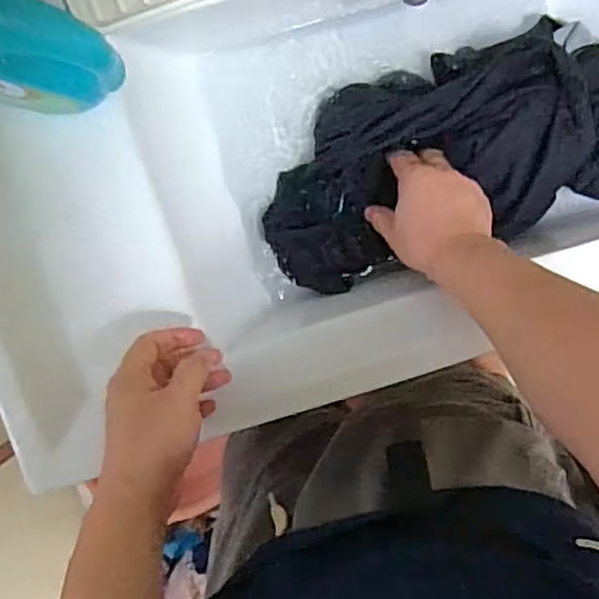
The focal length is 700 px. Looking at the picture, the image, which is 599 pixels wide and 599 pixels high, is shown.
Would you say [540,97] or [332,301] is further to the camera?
[332,301]

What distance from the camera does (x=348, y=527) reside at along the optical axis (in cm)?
50.5

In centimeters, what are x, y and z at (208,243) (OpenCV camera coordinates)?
(-8.5, -5.4, 68.1)

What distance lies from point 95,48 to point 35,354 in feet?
0.834

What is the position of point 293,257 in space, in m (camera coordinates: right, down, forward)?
(-0.004, -0.041, 0.687)

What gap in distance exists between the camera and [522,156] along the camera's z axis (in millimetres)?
615

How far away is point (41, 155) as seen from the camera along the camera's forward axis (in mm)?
591

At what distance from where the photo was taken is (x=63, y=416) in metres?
0.606

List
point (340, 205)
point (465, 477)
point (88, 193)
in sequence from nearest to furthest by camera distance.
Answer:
point (465, 477)
point (88, 193)
point (340, 205)

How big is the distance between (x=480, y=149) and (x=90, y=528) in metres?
0.441

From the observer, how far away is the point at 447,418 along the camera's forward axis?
0.687 metres

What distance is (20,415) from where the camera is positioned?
0.593m

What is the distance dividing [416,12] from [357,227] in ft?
0.768

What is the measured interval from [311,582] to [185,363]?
0.177m

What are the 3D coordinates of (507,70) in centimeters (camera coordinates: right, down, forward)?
(18.5, -20.2, 59.9)

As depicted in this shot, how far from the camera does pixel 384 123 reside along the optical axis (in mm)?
644

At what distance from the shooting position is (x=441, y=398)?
770 millimetres

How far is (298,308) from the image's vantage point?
69.5cm

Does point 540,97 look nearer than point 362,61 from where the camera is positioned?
Yes

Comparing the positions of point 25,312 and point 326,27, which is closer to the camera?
point 25,312

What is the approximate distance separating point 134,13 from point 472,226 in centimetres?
32.3

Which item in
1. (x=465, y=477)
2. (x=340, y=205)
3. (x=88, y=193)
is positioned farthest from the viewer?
(x=340, y=205)

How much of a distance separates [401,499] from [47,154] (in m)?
0.397
